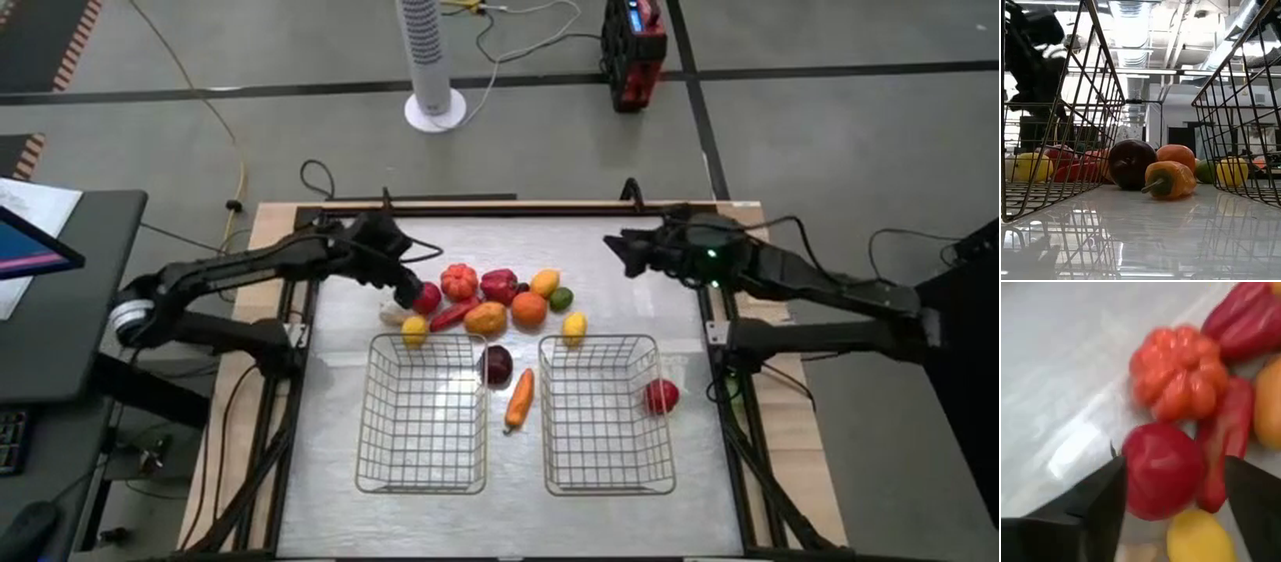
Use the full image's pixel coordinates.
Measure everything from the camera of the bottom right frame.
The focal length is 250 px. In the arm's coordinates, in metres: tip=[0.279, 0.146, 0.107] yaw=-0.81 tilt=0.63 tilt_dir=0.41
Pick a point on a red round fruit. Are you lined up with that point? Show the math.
Red round fruit: pixel (1162, 469)
Where the gripper would land if it went straight down: (1149, 473)
Offset right in the picture: about 0.008 m
Offset up in the picture: about 0.003 m
Picture right, in the arm's axes = (cos(yaw), sin(yaw)) = (cos(-0.81), sin(-0.81)) = (0.689, -0.724)
Picture up, in the arm's axes = (-sin(yaw), cos(yaw)) = (0.724, 0.689)
Move = offset right * picture right + offset up * picture up = 0.008 * (0.689, -0.724) + 0.003 * (0.724, 0.689) = (0.008, -0.004) m
Target = tip + move = (0.279, 0.146) + (0.008, -0.004) = (0.287, 0.142) m
Distance to move = sqrt(0.008^2 + (-0.004)^2) = 0.009 m
Lined up (within 0.02 m)? 0.009 < 0.02, so yes
